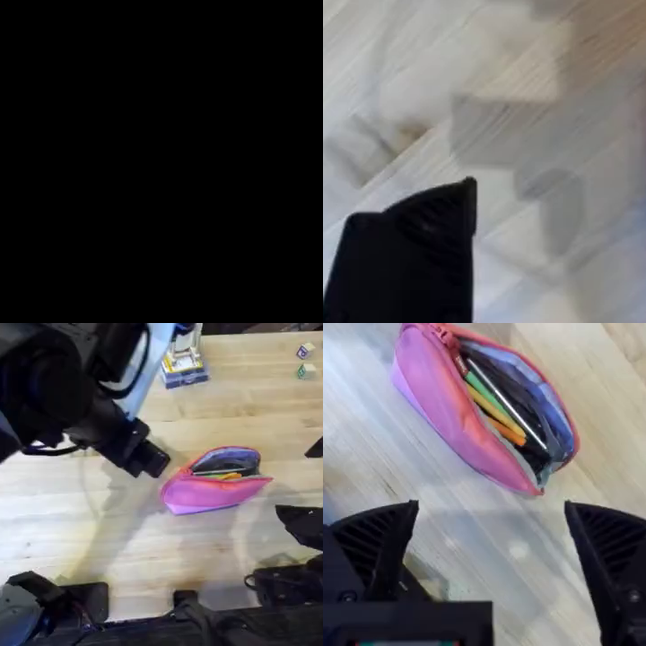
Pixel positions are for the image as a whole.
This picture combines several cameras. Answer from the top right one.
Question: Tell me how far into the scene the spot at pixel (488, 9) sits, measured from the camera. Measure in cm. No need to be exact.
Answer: Looks like 32 centimetres.

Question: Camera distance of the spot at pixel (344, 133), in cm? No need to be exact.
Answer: 36 centimetres.

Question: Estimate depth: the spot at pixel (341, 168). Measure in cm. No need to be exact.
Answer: Close to 36 centimetres.

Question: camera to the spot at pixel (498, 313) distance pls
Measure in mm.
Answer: The spot at pixel (498, 313) sits about 380 millimetres away.

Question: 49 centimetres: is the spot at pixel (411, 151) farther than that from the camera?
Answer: nope

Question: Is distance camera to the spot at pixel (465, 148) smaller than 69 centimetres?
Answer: yep

